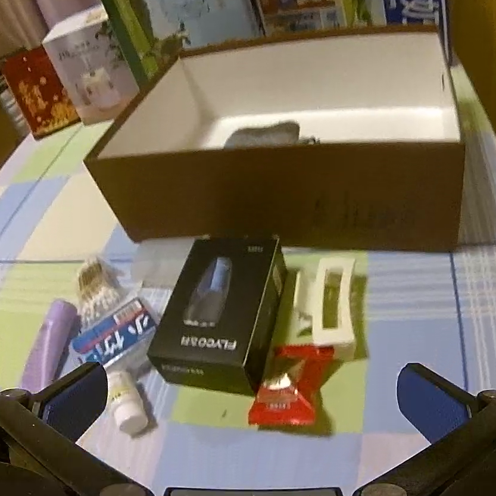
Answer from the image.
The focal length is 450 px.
<question>Would making a life-size cutout of the red sachet near <284, 397> as large as the box near <215, 330> really is require scaling it up?</question>
<answer>Yes.</answer>
<question>Which would use up more space in a suitcase: the red sachet near <284, 397> or the box near <215, 330>?</question>
<answer>The box.</answer>
